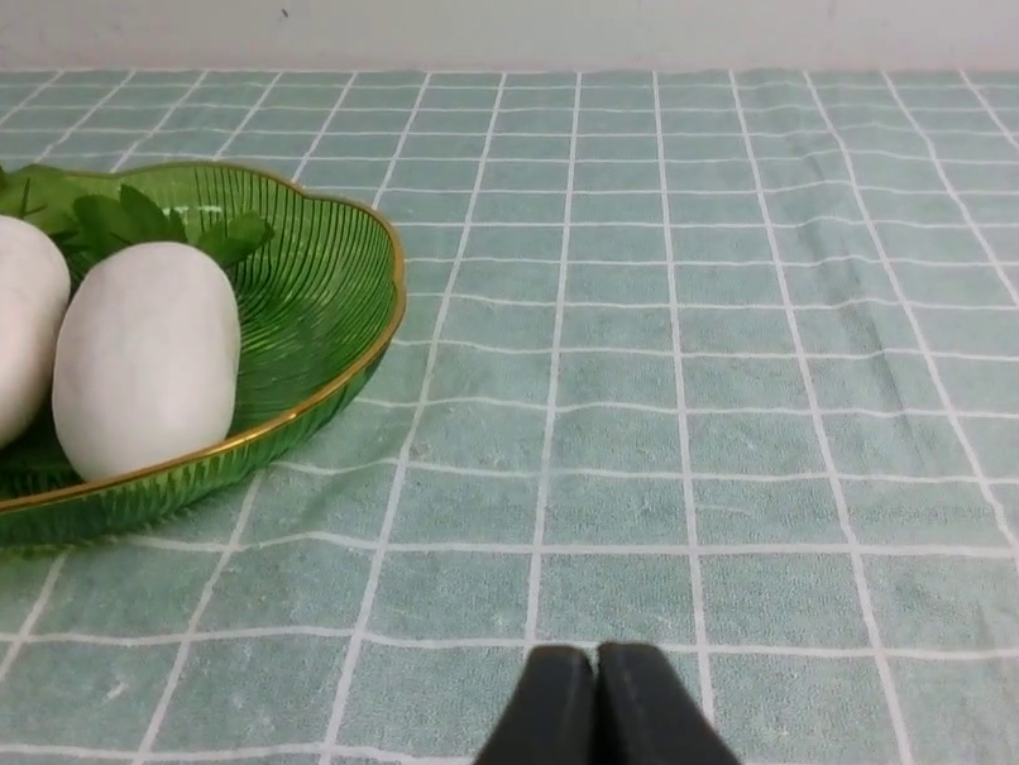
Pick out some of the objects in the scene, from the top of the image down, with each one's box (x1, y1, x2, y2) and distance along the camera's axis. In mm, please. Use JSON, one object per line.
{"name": "green leaf", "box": [119, 183, 169, 243], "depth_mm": 481}
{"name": "green leaf", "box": [73, 195, 135, 260], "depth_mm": 481}
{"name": "green leaf", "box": [195, 215, 274, 267], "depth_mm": 489}
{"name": "white oval object", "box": [52, 243, 240, 482], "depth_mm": 360}

